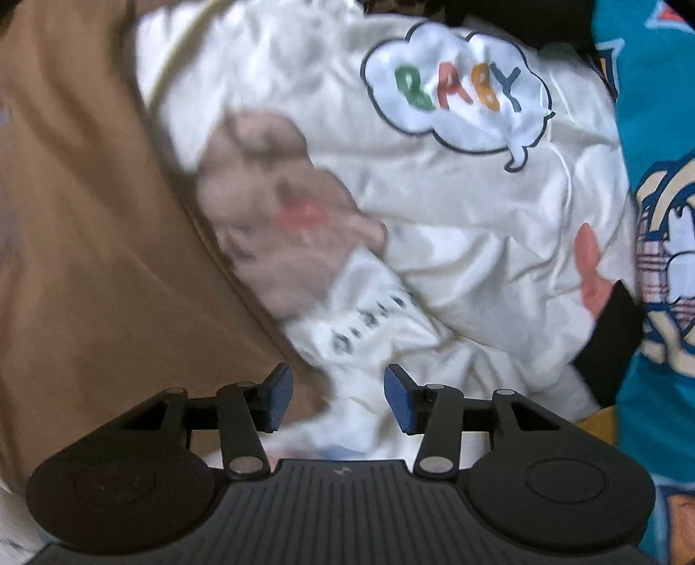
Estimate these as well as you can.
(1) Of point (x=557, y=400) and point (x=133, y=82), which one is farther from the camera?
Solution: point (x=557, y=400)
(2) Tell me the distance from the viewpoint to the crumpled white garment at (x=477, y=225). I need it in centimeters. Leave out the unit.
Solution: 22.9
(3) What's the depth to point (x=216, y=334)? I need it in centimeters. Leave out the unit.
Solution: 21.6
(4) Need the closer of the black strip at (x=614, y=338) and point (x=354, y=76) to the camera.
Solution: point (x=354, y=76)
(5) Estimate, in the real 3D scene, the distance from the crumpled white garment at (x=477, y=225) to the black strip at (x=614, y=338). I need it in centimeters. Leave out the unit.
Solution: 19.2
(6) Check whether the distance from the camera to point (x=328, y=264) exceeds 10 centimeters. True or false?
Solution: True
(7) Could you tell me how far apart point (x=354, y=76) and point (x=216, y=334) really are? I need it in centimeters. Leave out the unit.
Solution: 21.6
